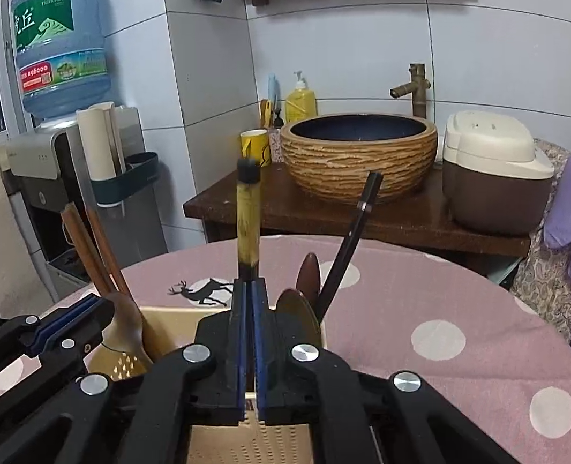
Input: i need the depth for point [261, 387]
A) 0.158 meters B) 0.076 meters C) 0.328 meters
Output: B) 0.076 meters
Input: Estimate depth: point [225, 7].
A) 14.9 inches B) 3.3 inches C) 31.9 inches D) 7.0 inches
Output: C) 31.9 inches
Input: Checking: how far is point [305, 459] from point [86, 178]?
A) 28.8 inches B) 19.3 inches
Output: A) 28.8 inches
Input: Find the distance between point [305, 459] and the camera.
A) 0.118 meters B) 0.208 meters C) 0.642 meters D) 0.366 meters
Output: B) 0.208 meters
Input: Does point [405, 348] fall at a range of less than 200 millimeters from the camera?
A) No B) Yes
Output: A) No
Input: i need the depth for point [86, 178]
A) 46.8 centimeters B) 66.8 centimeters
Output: B) 66.8 centimeters
